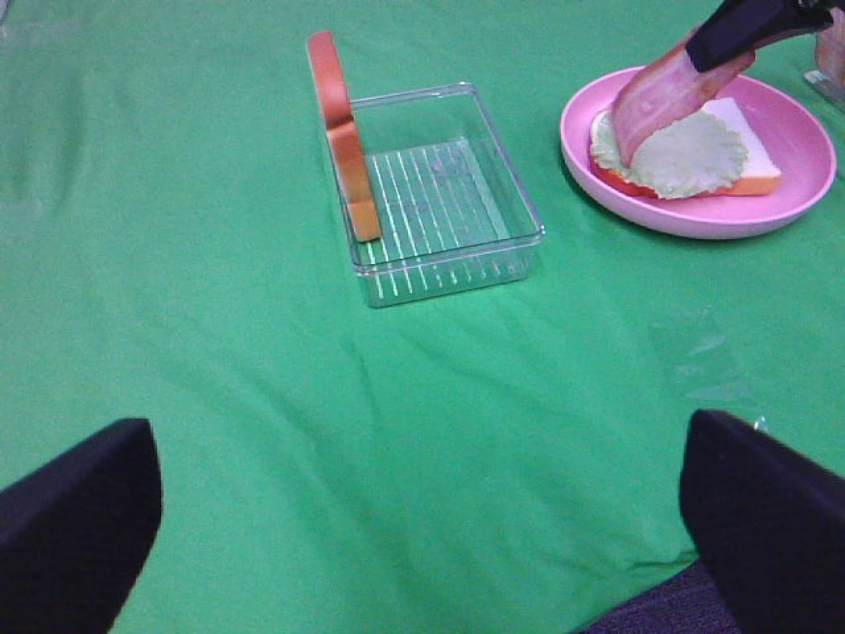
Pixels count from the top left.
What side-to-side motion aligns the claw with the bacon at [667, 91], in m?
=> My estimate is 0.178 m right.
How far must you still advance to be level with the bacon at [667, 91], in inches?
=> 14.7 in ahead.
